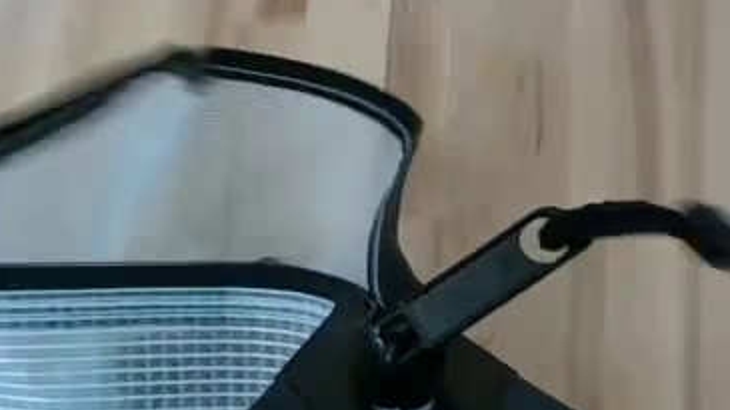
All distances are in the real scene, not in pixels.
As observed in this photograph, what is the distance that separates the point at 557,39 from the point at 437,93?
0.061m

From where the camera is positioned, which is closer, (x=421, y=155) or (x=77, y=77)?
(x=421, y=155)

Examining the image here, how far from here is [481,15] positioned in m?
0.327

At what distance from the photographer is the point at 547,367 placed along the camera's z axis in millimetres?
277

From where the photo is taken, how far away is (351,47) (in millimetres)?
340

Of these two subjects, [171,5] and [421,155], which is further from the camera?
[171,5]

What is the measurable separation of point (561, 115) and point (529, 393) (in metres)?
0.251

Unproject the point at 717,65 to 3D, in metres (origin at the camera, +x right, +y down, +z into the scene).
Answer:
(0.153, -0.061, 0.293)

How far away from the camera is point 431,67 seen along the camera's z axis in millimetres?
326

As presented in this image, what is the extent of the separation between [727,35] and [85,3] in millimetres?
351

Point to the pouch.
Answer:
[97,313]

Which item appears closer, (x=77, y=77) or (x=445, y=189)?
(x=445, y=189)

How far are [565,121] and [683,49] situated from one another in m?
0.060

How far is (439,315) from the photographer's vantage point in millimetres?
86

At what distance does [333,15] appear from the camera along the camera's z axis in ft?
1.140

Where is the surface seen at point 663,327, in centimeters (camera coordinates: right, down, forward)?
(12.1, 5.0, 27.1)

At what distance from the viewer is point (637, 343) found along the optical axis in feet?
0.891

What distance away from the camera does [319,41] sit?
1.132 feet
